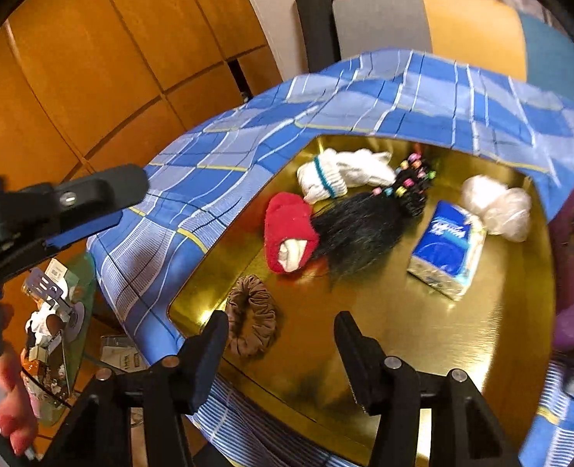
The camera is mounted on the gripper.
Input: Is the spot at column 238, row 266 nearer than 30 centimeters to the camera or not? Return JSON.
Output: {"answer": true}
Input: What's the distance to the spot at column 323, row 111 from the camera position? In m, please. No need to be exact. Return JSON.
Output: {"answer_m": 0.45}
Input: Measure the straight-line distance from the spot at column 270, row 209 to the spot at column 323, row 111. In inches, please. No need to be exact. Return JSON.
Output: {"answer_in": 13}
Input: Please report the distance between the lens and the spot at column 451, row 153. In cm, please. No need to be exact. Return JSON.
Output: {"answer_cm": 21}
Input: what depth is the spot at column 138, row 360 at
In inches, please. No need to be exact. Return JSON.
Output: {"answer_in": 21}
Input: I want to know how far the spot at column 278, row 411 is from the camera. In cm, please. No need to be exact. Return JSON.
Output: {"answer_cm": 12}
